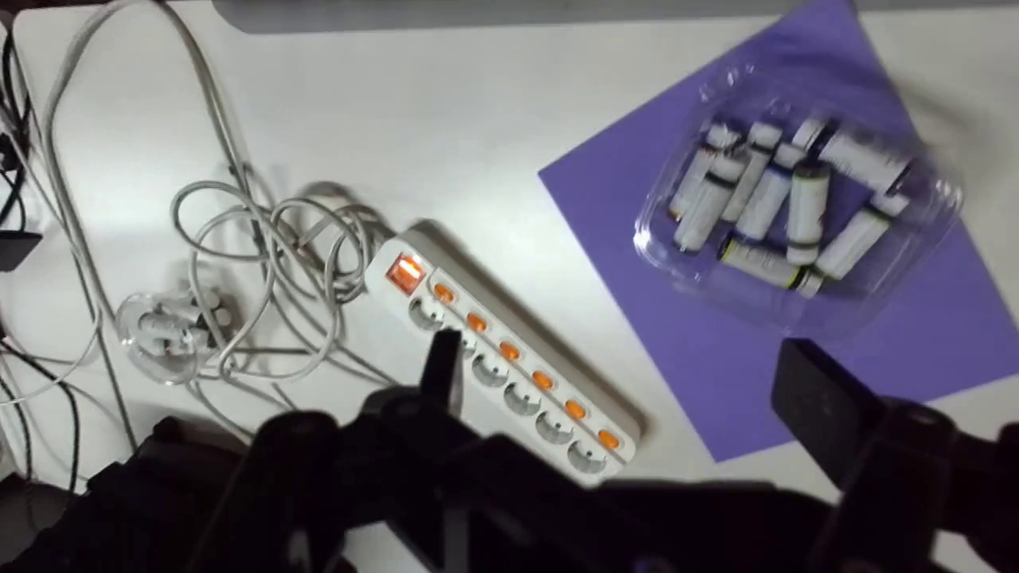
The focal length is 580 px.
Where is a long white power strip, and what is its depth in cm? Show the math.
Position in the image: (578, 426)
Edges: (380, 249), (620, 468)
Apparent span = √((620 - 380)² + (468 - 249)²) = 325 px
True span ≈ 31.4 cm
Distance from the camera = focal length × true span / apparent span = 580 × 31.4 / 325 = 56.0 cm
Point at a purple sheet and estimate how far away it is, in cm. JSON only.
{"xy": [935, 347], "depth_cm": 46.4}
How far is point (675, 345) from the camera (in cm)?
53.7
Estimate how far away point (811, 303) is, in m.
0.481
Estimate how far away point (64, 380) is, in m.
0.893
